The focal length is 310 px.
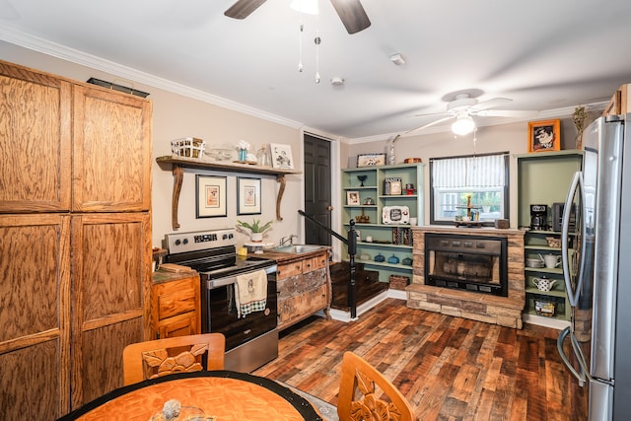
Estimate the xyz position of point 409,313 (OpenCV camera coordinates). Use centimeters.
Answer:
(128, 139, 424)

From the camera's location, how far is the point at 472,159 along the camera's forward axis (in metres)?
4.50

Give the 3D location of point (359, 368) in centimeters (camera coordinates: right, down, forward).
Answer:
(17, 62, 123)

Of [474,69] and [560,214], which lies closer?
[474,69]

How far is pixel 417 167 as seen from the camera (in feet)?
15.8

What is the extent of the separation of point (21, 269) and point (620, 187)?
3182mm

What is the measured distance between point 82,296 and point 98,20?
1.69 meters

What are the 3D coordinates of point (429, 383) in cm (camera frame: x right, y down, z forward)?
(95, 143, 260)

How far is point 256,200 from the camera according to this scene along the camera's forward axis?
3871 mm

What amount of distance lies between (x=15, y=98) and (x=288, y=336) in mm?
3031

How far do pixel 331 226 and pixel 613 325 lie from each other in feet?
13.2

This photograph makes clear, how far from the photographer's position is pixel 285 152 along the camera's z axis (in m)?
4.07

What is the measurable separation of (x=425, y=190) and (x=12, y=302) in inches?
186

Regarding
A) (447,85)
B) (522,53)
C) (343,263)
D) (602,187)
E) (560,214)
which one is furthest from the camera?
(343,263)

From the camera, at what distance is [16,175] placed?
1673mm

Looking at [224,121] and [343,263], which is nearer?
[224,121]

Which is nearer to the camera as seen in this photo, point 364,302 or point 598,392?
point 598,392

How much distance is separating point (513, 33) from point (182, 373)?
2.80 metres

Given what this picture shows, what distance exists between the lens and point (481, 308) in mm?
3918

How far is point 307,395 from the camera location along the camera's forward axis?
7.99ft

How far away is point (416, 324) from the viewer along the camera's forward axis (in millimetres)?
3816

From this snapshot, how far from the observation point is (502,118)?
4176mm

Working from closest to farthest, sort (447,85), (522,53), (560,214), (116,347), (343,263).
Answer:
(116,347) < (522,53) < (447,85) < (560,214) < (343,263)
